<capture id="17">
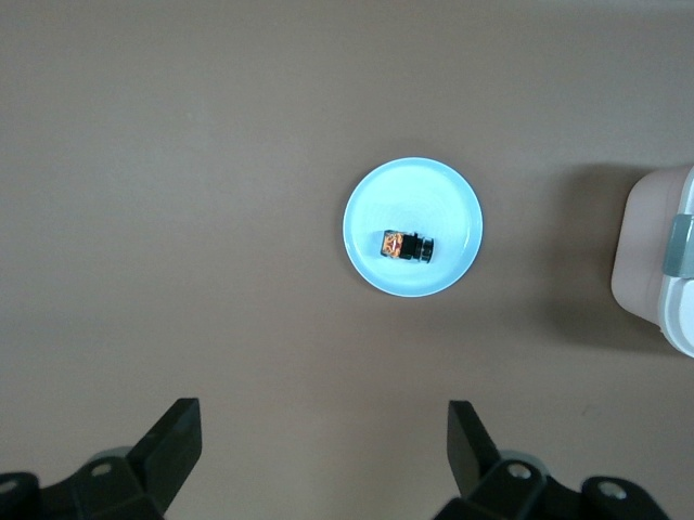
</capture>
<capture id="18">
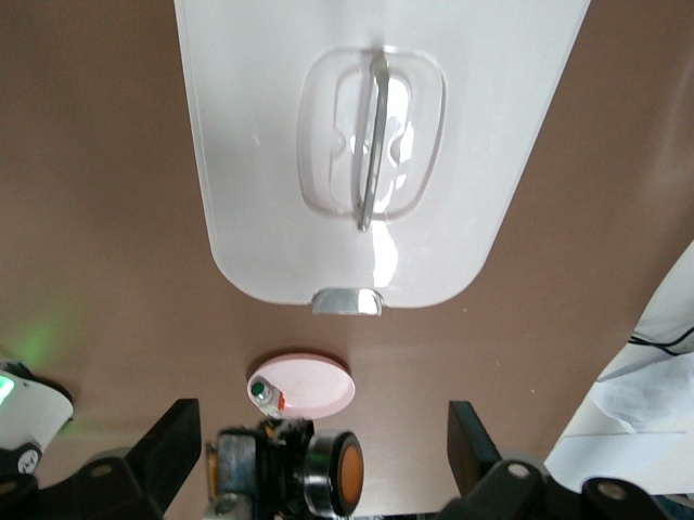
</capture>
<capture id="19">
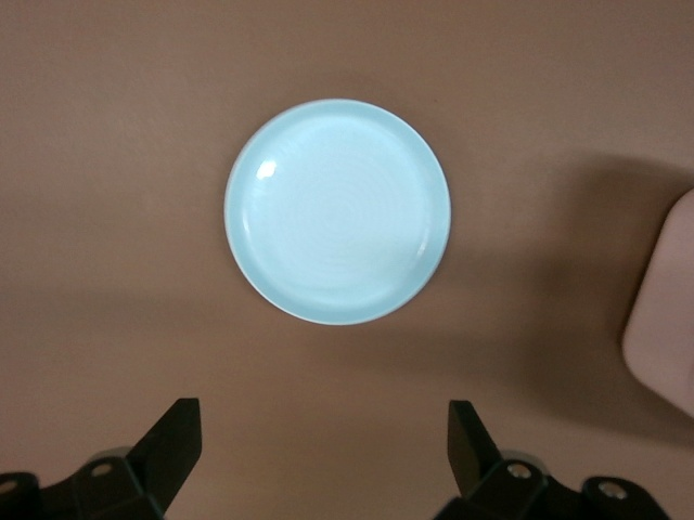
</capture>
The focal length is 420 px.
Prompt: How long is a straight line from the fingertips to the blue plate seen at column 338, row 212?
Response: approx. 22.6 centimeters

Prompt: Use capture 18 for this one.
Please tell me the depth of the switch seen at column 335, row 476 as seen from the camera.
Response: approx. 20.0 centimeters

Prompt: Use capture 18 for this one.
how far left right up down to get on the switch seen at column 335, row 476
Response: 0.3 centimeters to the right; 4.2 centimeters down

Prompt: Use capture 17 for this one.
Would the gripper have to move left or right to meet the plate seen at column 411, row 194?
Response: right

